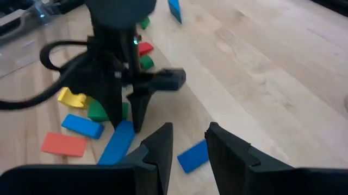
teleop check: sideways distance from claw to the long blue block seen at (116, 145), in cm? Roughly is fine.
left 10
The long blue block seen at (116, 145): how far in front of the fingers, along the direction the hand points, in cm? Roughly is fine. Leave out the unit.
13
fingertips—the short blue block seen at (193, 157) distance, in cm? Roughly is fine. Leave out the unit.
14
